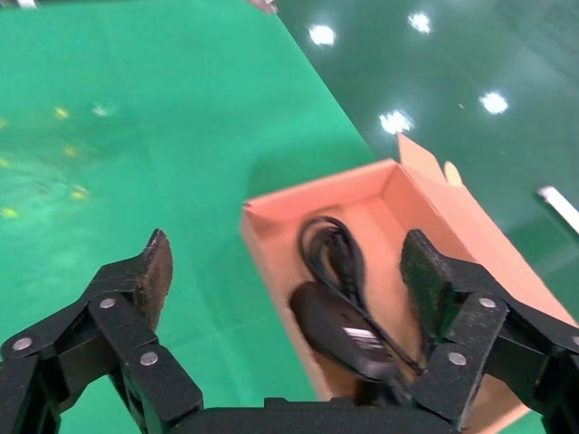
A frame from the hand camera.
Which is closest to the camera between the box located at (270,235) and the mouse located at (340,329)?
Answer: the mouse
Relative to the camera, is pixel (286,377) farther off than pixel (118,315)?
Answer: yes
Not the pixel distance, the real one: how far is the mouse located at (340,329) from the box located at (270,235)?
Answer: roughly 12.1 cm
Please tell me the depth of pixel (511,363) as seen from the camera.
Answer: roughly 10.3 cm
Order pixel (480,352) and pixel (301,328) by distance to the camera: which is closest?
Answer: pixel (480,352)
